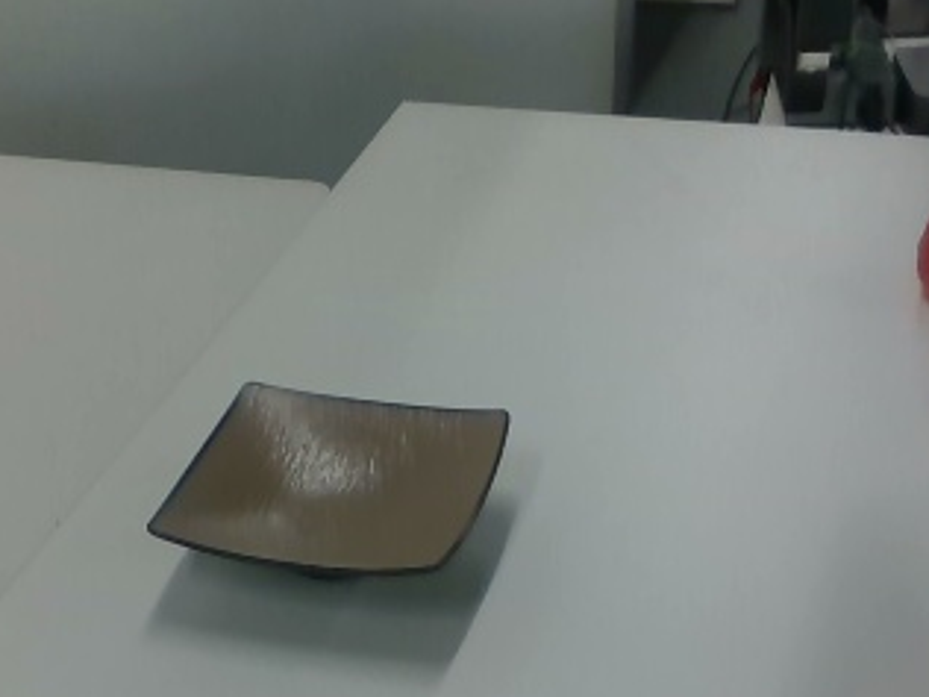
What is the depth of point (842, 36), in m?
0.973
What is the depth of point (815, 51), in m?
0.994
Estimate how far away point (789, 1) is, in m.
0.995
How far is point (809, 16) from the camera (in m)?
0.969
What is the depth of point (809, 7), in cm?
96.7
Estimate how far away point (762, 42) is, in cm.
109.3
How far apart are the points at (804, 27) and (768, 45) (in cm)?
12.6
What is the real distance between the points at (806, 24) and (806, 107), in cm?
6.0
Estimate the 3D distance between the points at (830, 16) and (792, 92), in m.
0.045
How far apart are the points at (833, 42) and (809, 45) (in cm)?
1.2
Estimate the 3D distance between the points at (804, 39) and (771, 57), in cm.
12.7
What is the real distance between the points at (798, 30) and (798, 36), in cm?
1.5
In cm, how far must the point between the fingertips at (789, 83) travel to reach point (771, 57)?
4.4
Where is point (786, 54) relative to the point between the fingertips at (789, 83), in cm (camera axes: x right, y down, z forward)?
0.7, -2.7, 3.4
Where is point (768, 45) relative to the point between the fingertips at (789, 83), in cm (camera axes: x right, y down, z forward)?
-0.4, -3.2, 3.1
